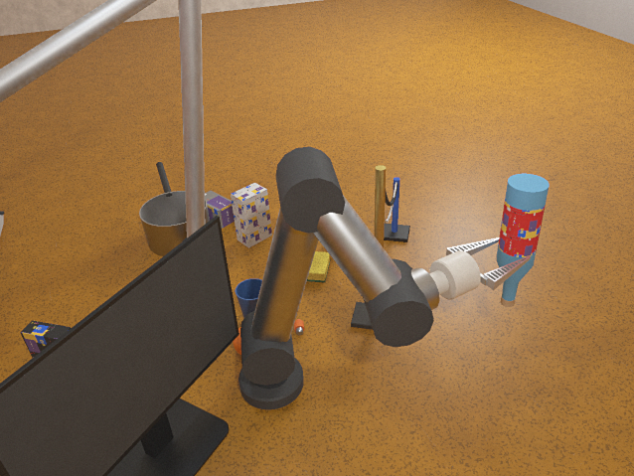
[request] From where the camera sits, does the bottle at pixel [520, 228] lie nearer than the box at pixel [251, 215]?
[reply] yes
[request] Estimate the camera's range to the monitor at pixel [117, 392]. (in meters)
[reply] approximately 0.96 meters
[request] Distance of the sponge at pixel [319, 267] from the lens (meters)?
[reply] approximately 1.55 meters
